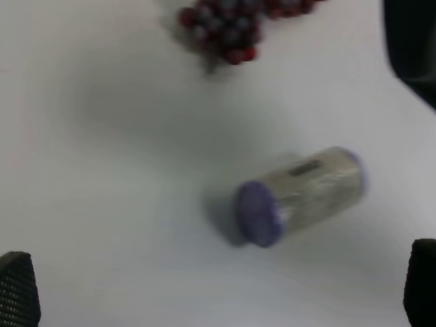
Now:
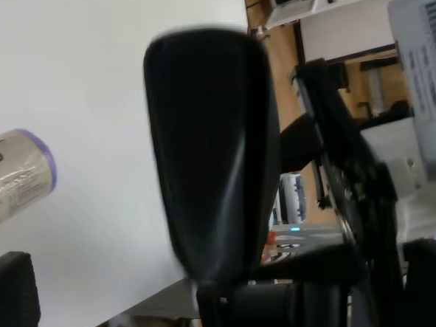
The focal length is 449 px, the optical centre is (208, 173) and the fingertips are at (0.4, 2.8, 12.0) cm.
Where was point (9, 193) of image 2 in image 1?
[328, 191]
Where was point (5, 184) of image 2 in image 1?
[324, 183]
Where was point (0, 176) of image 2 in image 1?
[319, 176]
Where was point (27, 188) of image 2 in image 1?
[343, 189]
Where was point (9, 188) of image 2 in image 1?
[327, 187]
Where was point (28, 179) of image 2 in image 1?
[341, 181]
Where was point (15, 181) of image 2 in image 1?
[331, 181]
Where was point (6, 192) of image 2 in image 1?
[325, 190]
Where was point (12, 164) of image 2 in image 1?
[328, 169]
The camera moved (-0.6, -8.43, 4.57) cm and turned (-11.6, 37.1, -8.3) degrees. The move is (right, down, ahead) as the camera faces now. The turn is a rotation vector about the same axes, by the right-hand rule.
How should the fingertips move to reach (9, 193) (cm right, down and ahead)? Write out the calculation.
In image 1: (328, 191)
Lens distortion: small
Corrected for the turn = (328, 191) rotated by (11.6, -37.1, 8.3) degrees = (28, 91)
Disparity in y = 91 - 193 = -102 px
Pixels from centre = 91 - 173 = -82 px
Depth = (focal length · move down - pixels from centre · move ahead) / disparity = (449 · (-8.43) - (-82) · 4.57) / (-102) = (-3785.07 - (-374.74)) / (-102) = -3410.33 / (-102) = 33.4 cm
Right of the camera ≈ -14.6 cm
Down from the camera ≈ 1.5 cm
Offset = (right, down, depth) - fingertips = (-14.6, 1.5, 33.4) - (0.4, 2.8, 12.0) = (-15.0, -1.3, 21.4) cm
Between the fingers? no
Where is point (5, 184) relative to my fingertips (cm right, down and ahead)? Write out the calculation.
In image 1: (324, 183)
Lens distortion: small
Corrected for the turn = (324, 183) rotated by (11.6, -37.1, 8.3) degrees = (25, 81)
Disparity in y = 81 - 184 = -103 px
Pixels from centre = 81 - 173 = -92 px
Depth = (focal length · move down - pixels from centre · move ahead) / disparity = (449 · (-8.43) - (-92) · 4.57) / (-103) = (-3785.07 - (-420.44)) / (-103) = -3364.63 / (-103) = 32.7 cm
Right of the camera ≈ -14.6 cm
Down from the camera ≈ 0.8 cm
Offset = (right, down, depth) - fingertips = (-14.6, 0.8, 32.7) - (0.4, 2.8, 12.0) = (-15.0, -2.0, 20.7) cm
Between the fingers? no
